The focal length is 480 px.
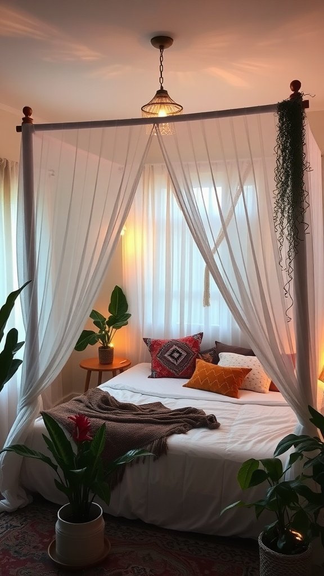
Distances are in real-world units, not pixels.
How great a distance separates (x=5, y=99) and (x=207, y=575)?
3531 millimetres

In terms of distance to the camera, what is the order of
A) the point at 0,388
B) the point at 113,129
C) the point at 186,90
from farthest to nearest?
the point at 186,90
the point at 113,129
the point at 0,388

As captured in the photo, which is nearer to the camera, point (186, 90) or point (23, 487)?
point (23, 487)

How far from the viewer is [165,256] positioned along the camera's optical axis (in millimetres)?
4715

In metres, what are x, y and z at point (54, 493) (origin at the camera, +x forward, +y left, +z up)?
(3.02, 0.67, -1.28)

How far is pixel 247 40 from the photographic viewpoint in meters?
2.77

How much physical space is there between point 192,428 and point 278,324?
0.92m

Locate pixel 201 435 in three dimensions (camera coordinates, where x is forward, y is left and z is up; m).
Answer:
(2.91, -0.24, -0.89)

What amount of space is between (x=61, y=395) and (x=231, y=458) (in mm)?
2527

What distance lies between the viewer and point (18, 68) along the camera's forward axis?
10.3 feet

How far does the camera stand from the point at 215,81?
3438 mm

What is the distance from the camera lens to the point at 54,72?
10.5ft

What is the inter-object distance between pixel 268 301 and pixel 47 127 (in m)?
1.71

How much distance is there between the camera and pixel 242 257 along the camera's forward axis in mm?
2656

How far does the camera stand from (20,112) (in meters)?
4.05

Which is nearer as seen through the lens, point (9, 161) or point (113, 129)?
point (113, 129)

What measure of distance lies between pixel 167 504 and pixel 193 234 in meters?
1.54

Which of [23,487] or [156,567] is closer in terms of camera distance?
[156,567]

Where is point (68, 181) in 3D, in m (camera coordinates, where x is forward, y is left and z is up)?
(3.00, 0.58, 0.66)

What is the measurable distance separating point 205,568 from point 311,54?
301cm

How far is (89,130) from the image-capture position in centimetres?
293

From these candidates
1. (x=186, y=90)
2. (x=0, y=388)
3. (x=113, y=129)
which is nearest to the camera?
(x=0, y=388)

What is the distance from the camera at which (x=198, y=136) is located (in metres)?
2.81
